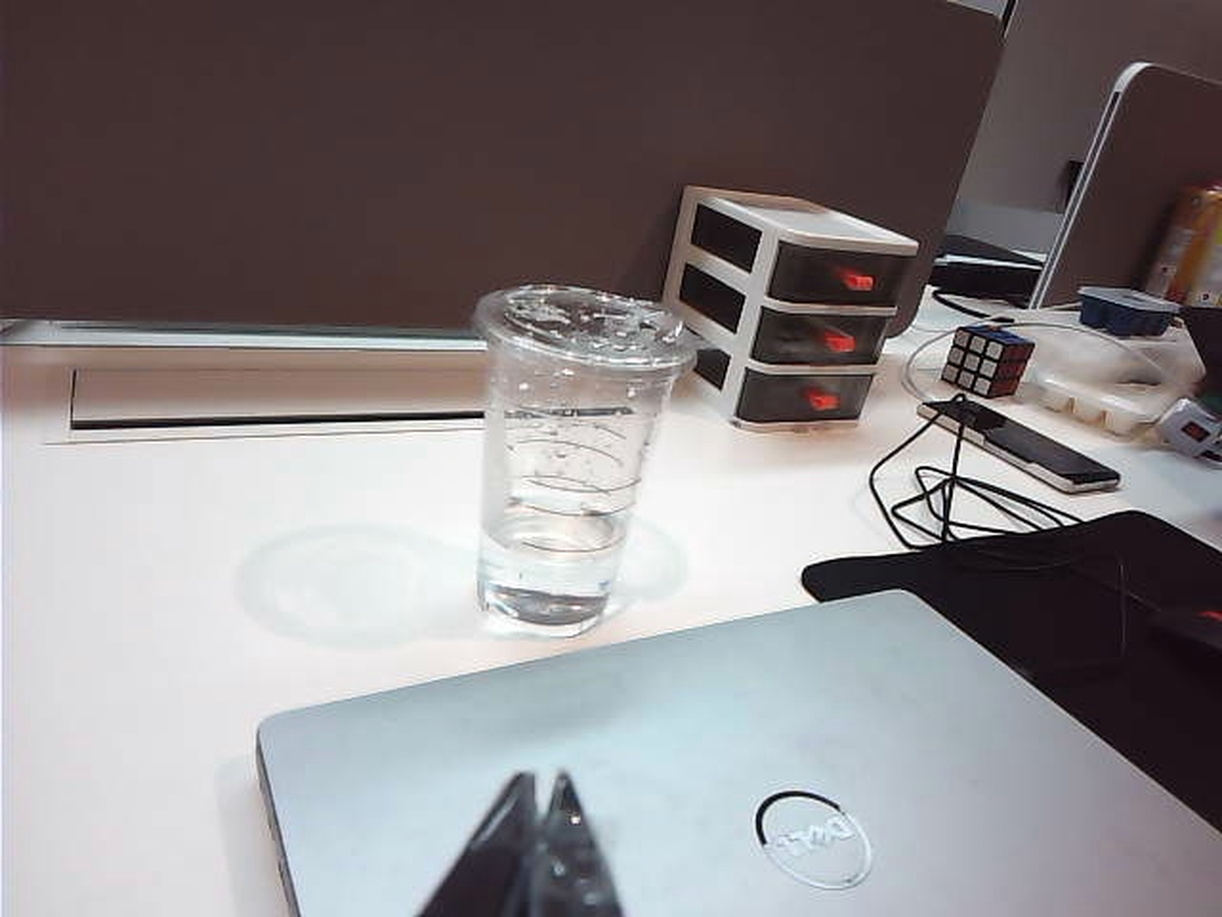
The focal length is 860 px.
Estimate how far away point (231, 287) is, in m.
0.624
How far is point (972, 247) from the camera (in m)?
1.621
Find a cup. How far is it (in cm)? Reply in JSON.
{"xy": [587, 363], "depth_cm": 33.3}
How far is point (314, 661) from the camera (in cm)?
35.9
